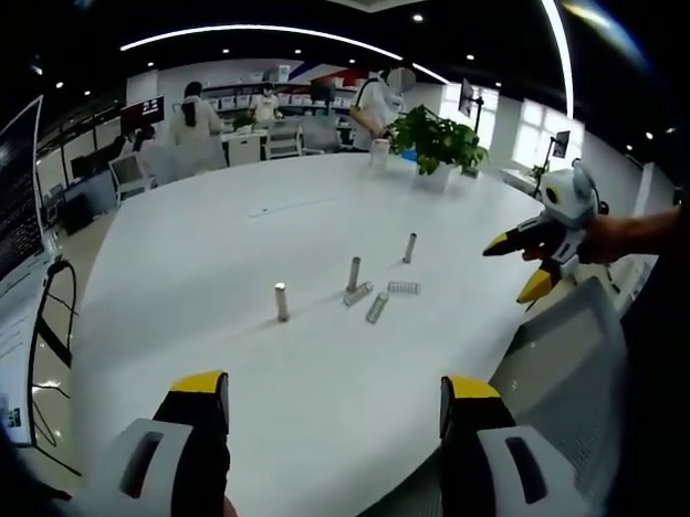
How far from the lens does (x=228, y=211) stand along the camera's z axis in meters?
0.556

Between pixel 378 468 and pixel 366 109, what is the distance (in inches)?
71.81

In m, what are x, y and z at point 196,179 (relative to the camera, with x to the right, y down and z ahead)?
(-0.637, -0.351, 0.824)

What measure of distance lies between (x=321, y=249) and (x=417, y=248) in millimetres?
200

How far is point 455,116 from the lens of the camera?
460.7 cm

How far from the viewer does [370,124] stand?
1.476m

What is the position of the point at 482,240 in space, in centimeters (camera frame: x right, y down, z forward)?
(37.1, -5.3, 55.3)

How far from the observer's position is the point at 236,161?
8.379ft

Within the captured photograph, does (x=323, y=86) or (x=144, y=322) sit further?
(x=323, y=86)

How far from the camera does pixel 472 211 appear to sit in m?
0.737

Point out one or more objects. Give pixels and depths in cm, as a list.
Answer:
- pins (353,273): 32.9 cm

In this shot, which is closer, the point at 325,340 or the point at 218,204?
the point at 325,340

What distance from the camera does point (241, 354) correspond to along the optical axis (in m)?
0.243

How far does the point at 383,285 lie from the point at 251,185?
0.611 m

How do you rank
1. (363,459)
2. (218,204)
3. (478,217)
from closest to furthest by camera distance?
(363,459)
(218,204)
(478,217)

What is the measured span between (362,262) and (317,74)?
21.120 feet

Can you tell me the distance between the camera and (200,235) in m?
0.449

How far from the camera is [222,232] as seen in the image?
0.465 meters
